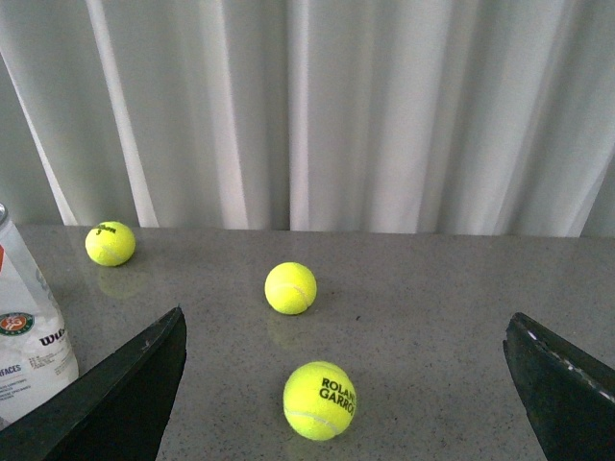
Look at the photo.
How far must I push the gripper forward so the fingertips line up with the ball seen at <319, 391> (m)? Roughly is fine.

It's 0.15 m.

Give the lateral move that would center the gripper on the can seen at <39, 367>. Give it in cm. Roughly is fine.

25 cm left.

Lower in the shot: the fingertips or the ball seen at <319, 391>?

In the shot, the ball seen at <319, 391> appears lower than the fingertips.

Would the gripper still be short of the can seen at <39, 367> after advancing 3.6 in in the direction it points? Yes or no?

yes

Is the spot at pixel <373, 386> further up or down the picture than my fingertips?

In the picture, the spot at pixel <373, 386> appears further down.

